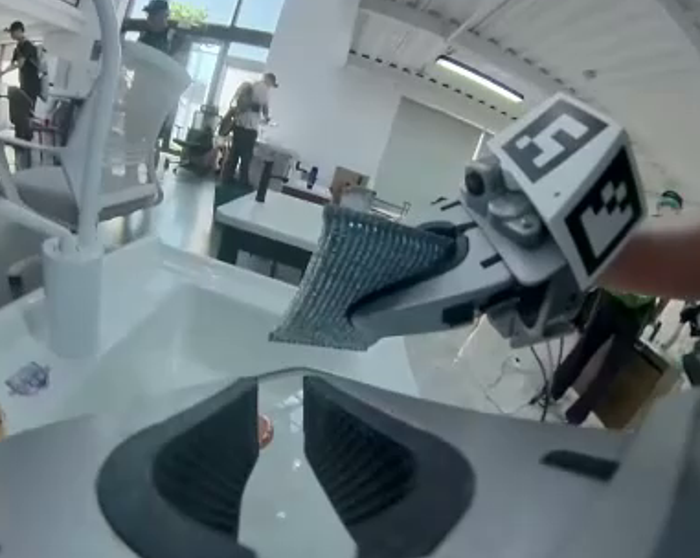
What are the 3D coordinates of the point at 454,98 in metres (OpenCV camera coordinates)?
(1.855, -2.832, 3.985)

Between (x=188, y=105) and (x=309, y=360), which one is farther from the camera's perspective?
(x=188, y=105)

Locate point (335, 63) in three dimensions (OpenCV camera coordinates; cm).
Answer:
(-5.3, -324.5, 347.4)

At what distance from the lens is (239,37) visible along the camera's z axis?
3116 mm

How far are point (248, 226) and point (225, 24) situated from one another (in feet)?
15.42

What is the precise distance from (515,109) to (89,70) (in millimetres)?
7469

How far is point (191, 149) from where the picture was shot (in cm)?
332.8

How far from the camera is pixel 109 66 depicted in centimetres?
11.6

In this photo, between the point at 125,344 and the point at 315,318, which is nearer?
the point at 315,318

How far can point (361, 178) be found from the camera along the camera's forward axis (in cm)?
417.9

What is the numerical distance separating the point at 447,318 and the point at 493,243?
5.4cm

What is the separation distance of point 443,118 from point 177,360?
4958 millimetres

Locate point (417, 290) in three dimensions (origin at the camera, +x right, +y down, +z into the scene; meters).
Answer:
(0.041, 0.008, 0.174)

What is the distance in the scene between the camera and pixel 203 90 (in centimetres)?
343.2

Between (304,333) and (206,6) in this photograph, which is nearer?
(304,333)

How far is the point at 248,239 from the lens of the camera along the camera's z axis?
83.7 centimetres

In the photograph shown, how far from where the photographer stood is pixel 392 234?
16.0 cm

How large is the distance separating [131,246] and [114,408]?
0.837 ft

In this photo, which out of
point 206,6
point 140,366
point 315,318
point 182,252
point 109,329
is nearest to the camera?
point 315,318

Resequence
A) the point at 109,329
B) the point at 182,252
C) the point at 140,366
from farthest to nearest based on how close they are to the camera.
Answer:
the point at 182,252
the point at 140,366
the point at 109,329

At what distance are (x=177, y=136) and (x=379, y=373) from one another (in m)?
4.64

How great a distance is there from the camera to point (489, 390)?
1.95m

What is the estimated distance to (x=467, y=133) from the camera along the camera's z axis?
13.926 feet
